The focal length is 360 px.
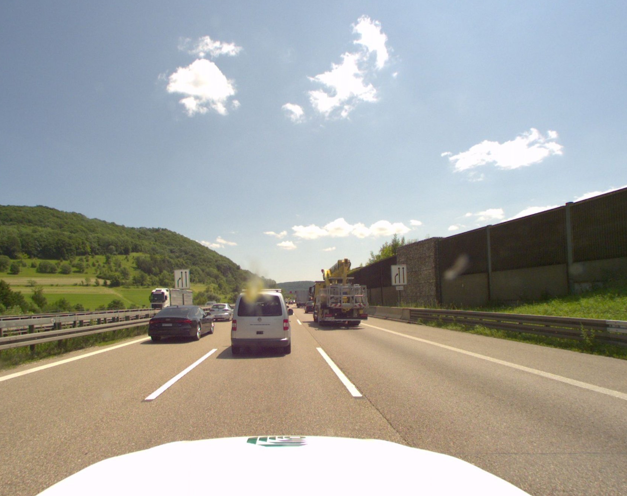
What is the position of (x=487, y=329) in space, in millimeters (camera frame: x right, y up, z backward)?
(6805, -3281, -14976)

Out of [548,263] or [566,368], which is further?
[548,263]

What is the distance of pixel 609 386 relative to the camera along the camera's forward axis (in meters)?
6.33

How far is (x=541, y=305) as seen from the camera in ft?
57.9

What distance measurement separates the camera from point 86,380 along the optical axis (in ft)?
21.0

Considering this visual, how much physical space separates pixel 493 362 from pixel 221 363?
6.39m

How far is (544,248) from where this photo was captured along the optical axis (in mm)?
20338

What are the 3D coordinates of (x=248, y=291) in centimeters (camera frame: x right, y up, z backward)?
(-214, -138, -1131)

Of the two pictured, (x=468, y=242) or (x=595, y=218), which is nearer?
(x=595, y=218)

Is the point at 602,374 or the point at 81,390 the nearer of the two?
the point at 81,390

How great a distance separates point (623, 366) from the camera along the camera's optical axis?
8286 millimetres

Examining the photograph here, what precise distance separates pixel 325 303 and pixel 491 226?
11.3 meters

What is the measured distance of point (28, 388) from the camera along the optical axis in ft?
18.8

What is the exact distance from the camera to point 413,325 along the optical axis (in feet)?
69.6

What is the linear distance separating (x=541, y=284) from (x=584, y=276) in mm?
2255

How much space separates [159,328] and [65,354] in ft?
10.3

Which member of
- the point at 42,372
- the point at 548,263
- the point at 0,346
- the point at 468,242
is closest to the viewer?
the point at 42,372

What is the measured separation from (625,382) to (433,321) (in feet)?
46.4

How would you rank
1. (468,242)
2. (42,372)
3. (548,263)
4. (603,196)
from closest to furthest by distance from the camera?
(42,372), (603,196), (548,263), (468,242)

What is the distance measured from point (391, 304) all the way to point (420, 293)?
3.23 metres

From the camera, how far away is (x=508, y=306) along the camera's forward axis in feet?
67.8

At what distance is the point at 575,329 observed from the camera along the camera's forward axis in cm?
1126

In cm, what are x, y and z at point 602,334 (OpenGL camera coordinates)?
(760, -234, -1037)
